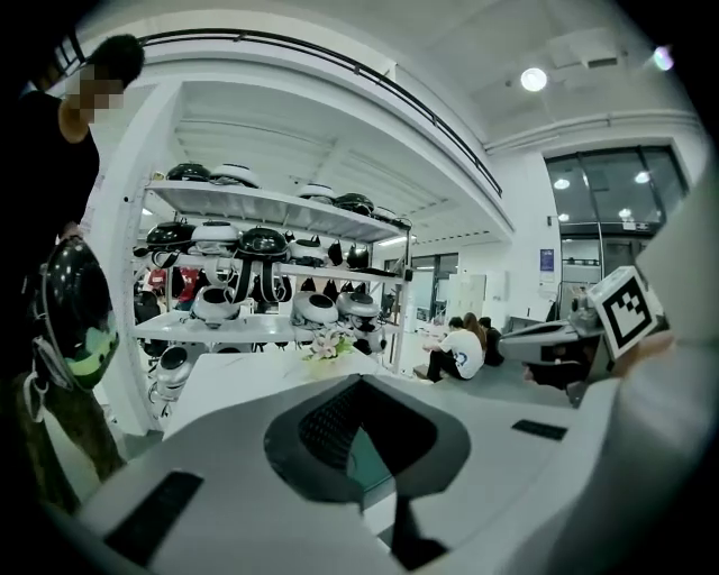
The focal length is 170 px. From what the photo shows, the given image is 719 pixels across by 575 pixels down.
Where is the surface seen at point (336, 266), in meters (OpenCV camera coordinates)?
(-0.236, -0.227, 1.782)

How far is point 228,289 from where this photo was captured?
80.5 centimetres

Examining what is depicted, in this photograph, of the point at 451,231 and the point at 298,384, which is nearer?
the point at 298,384

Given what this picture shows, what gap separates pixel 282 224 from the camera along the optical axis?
143.7 cm

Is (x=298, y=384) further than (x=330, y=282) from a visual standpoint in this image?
No

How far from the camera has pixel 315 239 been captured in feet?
5.493

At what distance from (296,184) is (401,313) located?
2541mm

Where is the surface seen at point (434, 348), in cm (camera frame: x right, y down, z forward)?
(106.0, 85.4, 219.4)

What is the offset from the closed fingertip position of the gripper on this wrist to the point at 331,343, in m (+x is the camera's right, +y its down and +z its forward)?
(-0.095, 0.127, 0.425)

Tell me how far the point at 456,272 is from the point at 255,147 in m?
5.231

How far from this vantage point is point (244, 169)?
0.827 metres

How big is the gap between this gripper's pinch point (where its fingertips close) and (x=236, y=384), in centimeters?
55.3

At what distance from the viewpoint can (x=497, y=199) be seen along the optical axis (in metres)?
2.237

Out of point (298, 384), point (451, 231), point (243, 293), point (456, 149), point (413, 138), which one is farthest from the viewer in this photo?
point (451, 231)

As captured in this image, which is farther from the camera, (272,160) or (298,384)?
(272,160)

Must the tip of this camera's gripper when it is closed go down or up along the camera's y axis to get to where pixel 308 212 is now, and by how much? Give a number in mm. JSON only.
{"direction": "up", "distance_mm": 591}

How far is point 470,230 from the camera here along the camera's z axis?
141.59 inches

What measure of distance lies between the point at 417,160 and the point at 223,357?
2149 mm

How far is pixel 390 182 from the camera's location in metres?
2.252

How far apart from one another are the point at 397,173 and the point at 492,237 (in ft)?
10.027

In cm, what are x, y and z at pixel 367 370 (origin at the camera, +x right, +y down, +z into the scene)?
(3.8, 33.4, 65.0)

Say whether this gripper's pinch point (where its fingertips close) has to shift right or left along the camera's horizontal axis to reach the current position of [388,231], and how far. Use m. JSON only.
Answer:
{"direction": "right", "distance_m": 0.250}

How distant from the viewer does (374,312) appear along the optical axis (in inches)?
50.72

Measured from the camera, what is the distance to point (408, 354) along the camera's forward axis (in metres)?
3.403

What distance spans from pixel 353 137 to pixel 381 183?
1.161 metres

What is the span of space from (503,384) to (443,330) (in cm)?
233.6

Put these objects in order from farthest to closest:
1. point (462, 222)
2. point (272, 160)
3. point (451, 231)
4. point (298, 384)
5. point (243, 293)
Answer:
point (451, 231)
point (462, 222)
point (272, 160)
point (243, 293)
point (298, 384)
